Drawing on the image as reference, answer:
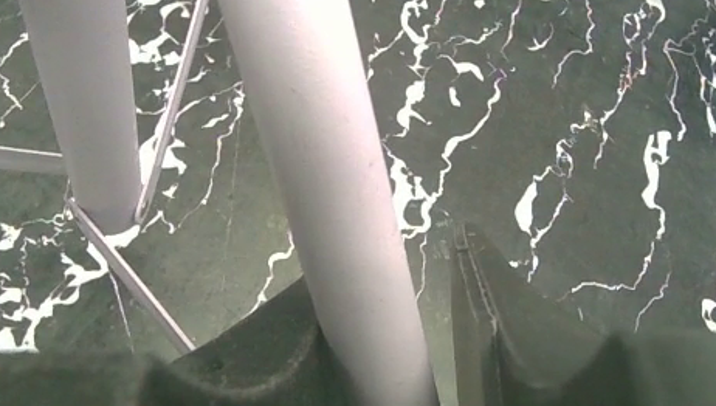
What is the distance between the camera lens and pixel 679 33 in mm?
384

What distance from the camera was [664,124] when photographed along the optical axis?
34.7cm

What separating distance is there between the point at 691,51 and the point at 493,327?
361mm

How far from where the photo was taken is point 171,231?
0.261 m

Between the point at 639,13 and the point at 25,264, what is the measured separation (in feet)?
1.126

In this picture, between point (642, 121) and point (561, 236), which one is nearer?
point (561, 236)

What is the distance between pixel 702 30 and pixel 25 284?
0.383 meters

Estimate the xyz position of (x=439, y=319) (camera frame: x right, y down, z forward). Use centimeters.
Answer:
(3.3, 4.6, 27.0)

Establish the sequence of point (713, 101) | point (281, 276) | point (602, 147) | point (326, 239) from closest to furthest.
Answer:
1. point (326, 239)
2. point (281, 276)
3. point (602, 147)
4. point (713, 101)

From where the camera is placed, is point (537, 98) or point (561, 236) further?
point (537, 98)

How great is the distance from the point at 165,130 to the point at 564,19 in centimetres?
22.6

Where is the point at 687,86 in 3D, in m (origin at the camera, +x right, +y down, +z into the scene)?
(0.189, -0.067, 0.365)

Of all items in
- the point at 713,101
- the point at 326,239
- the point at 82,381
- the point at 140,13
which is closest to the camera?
the point at 82,381

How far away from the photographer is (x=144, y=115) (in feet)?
0.921

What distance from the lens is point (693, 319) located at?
0.297m

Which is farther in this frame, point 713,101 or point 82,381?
point 713,101

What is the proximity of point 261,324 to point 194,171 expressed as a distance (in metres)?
0.193

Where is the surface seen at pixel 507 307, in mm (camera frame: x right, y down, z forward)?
(21, 14, 93)

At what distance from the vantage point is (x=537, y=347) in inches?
3.04

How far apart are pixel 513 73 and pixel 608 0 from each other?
3.85 inches

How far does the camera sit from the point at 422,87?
31.9cm

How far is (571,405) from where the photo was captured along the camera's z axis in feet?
0.129

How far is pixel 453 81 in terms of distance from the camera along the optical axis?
1.069 feet
